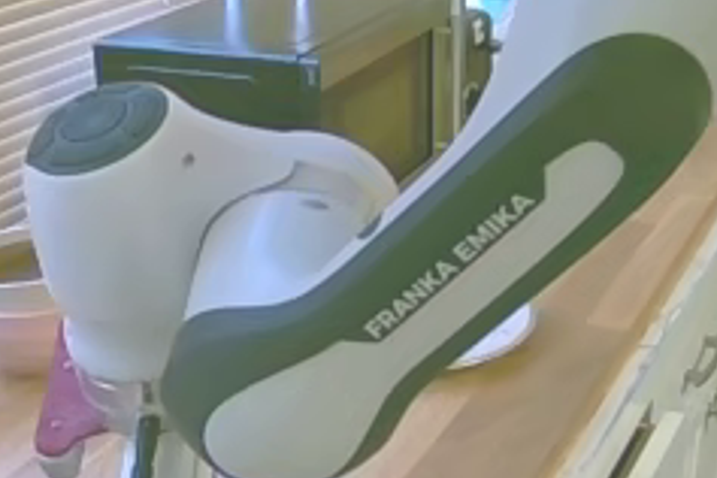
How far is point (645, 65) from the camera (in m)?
0.391
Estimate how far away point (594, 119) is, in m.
0.399
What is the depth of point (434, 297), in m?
0.445
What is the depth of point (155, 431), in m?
0.619
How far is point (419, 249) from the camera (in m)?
0.433
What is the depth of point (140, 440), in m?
0.613
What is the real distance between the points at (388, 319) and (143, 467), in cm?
19.7
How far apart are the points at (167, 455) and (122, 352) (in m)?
0.068
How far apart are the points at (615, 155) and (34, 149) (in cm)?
26.3
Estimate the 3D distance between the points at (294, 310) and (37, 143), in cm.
16.0
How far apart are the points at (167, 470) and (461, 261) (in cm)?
24.0
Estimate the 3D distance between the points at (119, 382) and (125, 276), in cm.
7.4
